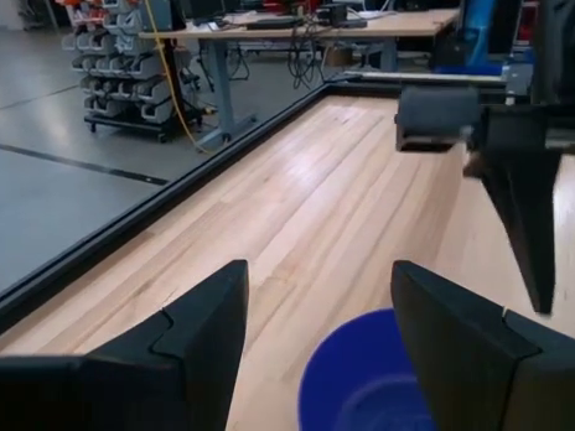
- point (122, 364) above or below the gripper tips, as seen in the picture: below
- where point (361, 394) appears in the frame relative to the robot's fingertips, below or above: below
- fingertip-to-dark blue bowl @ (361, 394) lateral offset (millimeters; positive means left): -33
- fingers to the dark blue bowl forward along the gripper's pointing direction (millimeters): 83
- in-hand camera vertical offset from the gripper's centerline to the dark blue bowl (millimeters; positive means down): +122
